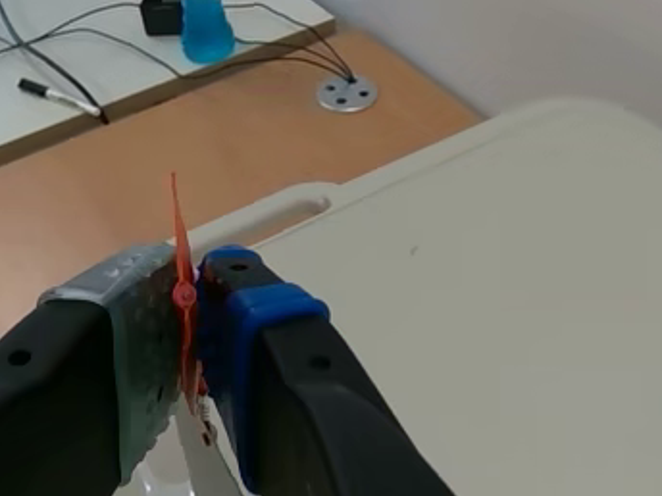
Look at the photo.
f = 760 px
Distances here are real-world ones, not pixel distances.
distance from the spot at pixel [285, 177] to the spot at pixel [570, 433]: 526 millimetres
the spot at pixel [60, 352] depth: 89 millimetres
the spot at pixel [285, 141] farther than the spot at pixel [570, 433] by: 516 millimetres
